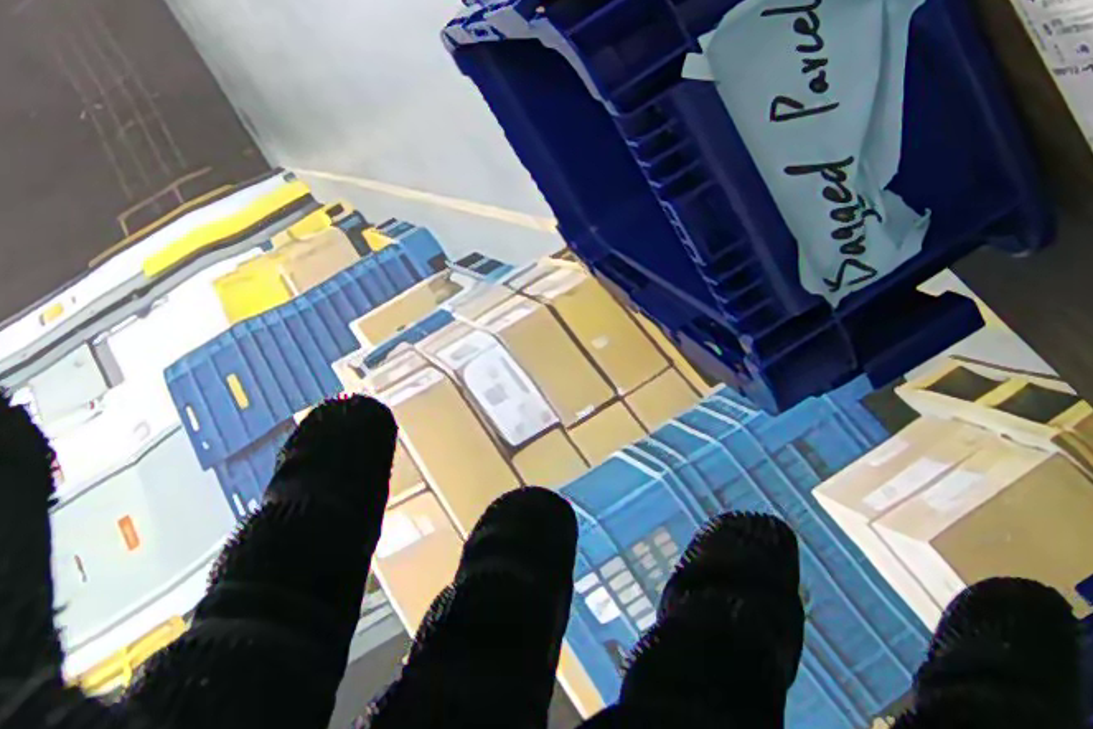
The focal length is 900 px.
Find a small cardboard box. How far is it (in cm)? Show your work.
Location: (1008, 520)
Opposite edges: (936, 602), (1077, 465)
Apparent size = √((1077 - 936)² + (602 - 465)²) = 197 px
Physical size ≈ 11.0 cm
Distance from the camera = focal length × physical size / apparent size = 900 × 11.0 / 197 = 50.3 cm
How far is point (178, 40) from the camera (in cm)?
83.5
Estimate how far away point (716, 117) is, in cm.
33.7
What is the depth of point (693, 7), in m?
0.332
